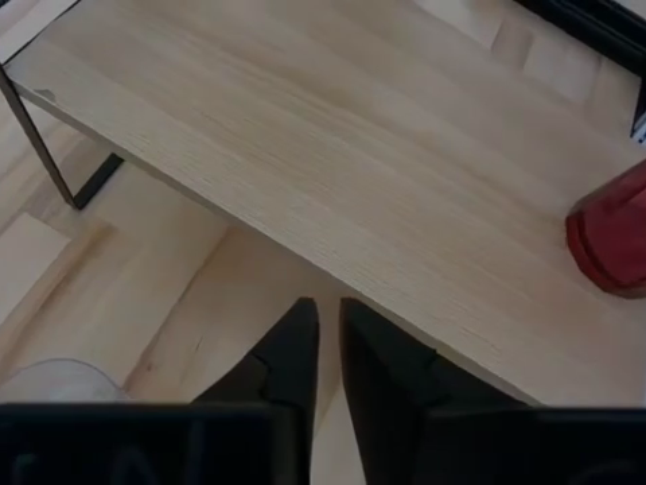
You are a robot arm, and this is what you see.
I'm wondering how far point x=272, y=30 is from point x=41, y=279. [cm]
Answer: Measured in 3D, the distance from point x=41, y=279 to point x=272, y=30 is 23.6 cm.
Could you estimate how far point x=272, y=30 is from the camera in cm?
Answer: From the viewpoint of this photo, point x=272, y=30 is 26.4 cm away.
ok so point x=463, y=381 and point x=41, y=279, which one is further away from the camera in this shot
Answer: Of the pair point x=463, y=381 and point x=41, y=279, the one farther out is point x=41, y=279.
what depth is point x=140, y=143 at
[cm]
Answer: As far as I can tell, point x=140, y=143 is 20.1 cm from the camera.
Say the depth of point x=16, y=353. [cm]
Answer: Point x=16, y=353 is at a depth of 27.9 cm.
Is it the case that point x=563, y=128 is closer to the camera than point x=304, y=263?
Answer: no
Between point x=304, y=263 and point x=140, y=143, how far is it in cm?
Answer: Taking depth into account, point x=140, y=143 and point x=304, y=263 are 9.8 cm apart.
